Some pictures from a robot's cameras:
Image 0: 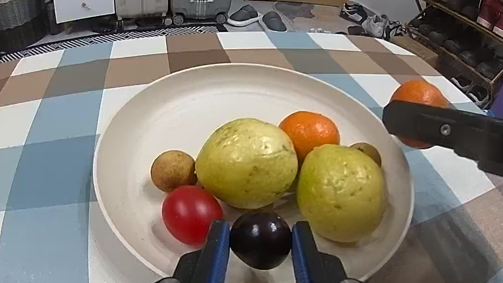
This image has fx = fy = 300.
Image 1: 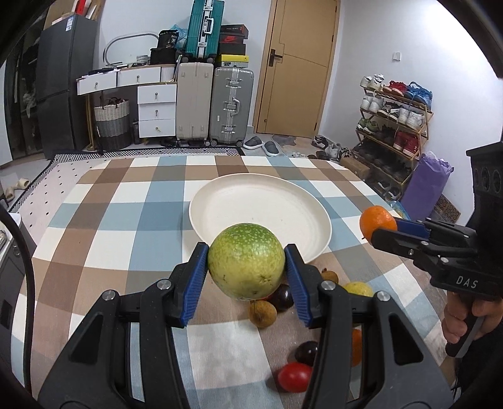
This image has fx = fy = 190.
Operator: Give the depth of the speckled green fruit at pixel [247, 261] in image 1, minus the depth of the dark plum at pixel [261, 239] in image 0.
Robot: -2.6 centimeters
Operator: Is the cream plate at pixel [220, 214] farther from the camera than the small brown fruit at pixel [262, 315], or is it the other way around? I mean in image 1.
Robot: the cream plate
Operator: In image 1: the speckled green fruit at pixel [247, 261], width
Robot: roughly 4.3 centimeters
